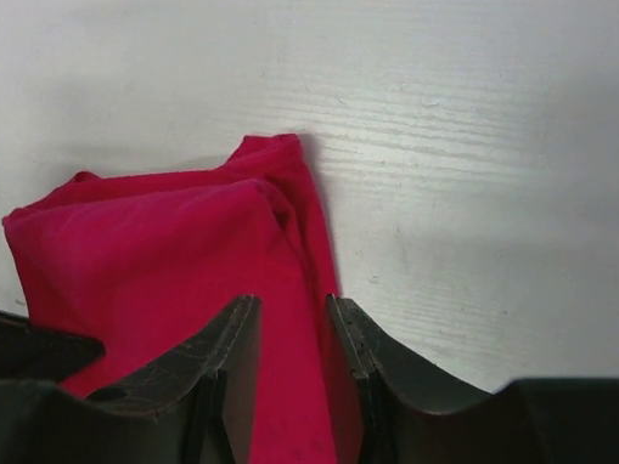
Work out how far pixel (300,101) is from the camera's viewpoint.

26.1 centimeters

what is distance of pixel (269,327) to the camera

26.7 centimeters

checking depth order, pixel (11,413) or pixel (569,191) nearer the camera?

pixel (11,413)

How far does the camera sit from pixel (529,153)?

22.2 centimeters

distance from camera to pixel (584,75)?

20.9 centimeters

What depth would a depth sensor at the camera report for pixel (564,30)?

20.9 centimeters

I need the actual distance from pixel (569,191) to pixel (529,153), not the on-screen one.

2.4 centimeters

